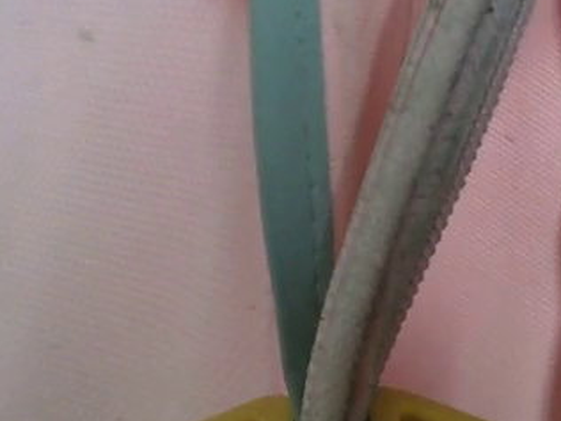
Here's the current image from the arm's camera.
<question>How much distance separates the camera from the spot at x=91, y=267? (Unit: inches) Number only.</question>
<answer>5.9</answer>
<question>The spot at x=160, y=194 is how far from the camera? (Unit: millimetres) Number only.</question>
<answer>147</answer>
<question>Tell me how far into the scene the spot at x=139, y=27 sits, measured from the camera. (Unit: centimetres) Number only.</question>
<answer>15.3</answer>
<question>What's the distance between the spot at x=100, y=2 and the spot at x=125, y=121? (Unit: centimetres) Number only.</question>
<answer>3.0</answer>
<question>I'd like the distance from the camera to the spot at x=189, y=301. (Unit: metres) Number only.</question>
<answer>0.144</answer>
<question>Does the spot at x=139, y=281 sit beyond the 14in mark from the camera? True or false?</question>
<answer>False</answer>
